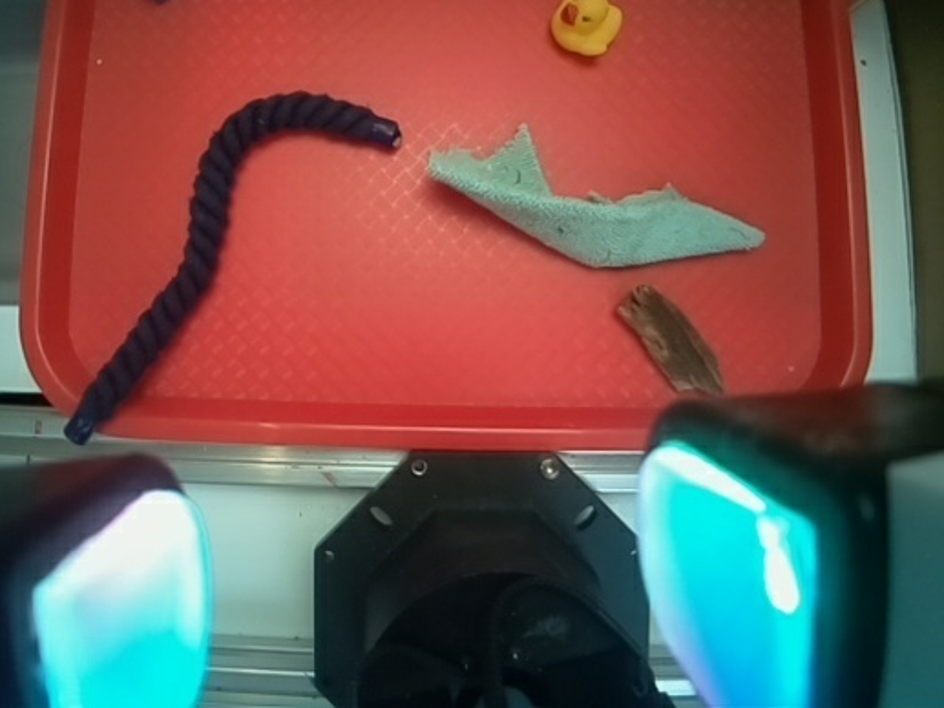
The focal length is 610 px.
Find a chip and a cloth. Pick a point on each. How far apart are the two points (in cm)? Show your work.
Chip: at (669, 340), depth ~ 28.9 cm
Cloth: at (605, 216), depth ~ 28.1 cm
Difference in the image plane ~ 6.8 cm
Depth difference = 28.9 - 28.1 = 0.8 cm
Total distance = sqrt(difference in the image plane**2 + depth difference**2) = sqrt(6.8**2 + 0.8**2) = 6.8 cm
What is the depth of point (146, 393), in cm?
28.9
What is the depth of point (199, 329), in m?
0.293
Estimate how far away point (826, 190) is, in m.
0.297
